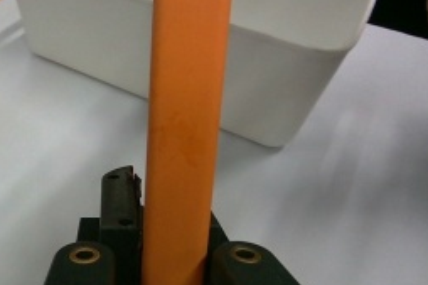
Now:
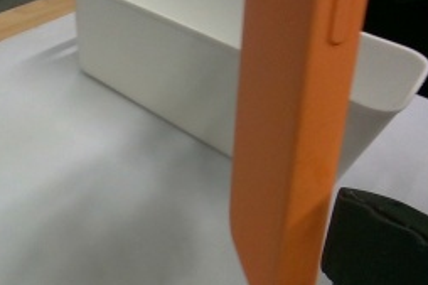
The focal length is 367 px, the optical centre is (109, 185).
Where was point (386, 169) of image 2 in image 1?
[346, 104]
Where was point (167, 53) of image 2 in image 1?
[116, 23]
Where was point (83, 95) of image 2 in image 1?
[40, 79]
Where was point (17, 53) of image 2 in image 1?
out of view
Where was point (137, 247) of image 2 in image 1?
hidden
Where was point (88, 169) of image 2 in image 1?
[58, 155]
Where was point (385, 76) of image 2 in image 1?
[333, 13]
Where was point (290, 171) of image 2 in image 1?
moved
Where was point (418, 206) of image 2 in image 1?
[379, 135]
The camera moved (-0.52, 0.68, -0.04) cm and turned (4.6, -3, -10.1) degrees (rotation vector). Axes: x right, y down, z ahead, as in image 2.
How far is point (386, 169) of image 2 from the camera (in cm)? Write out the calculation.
Same point in image 1: (346, 104)
Lens distortion: small
Corrected for the turn = (346, 104) rotated by (-4.6, 3, 10.1) degrees = (380, 177)
Shift in y = 177 - 169 = 8 px, too small to triangulate
Depth by eye ~ 31.7 cm
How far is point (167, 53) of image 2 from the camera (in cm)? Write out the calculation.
Same point in image 1: (116, 23)
Lens distortion: small
Corrected for the turn = (116, 23) rotated by (-4.6, 3, 10.1) degrees = (160, 62)
Shift in y = 62 - 53 = 9 px, too small to triangulate
Depth by eye ~ 29.0 cm
